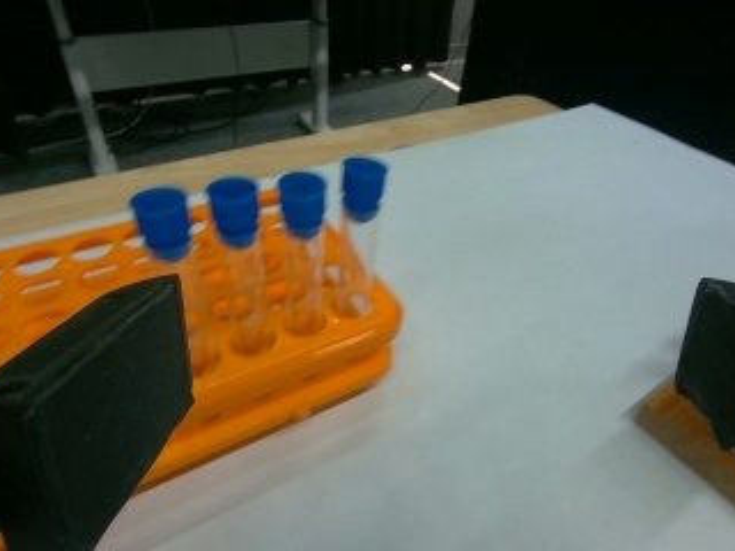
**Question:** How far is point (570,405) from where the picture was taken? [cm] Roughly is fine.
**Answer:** Roughly 24 centimetres from the viewpoint.

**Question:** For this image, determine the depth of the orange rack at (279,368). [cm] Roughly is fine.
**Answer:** Its depth is about 19 centimetres.

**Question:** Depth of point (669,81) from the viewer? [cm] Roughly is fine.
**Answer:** Roughly 100 centimetres from the viewpoint.

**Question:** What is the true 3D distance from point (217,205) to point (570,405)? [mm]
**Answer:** Somewhere around 191 millimetres.

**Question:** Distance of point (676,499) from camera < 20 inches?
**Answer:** yes

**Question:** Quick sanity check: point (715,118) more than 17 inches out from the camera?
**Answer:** yes

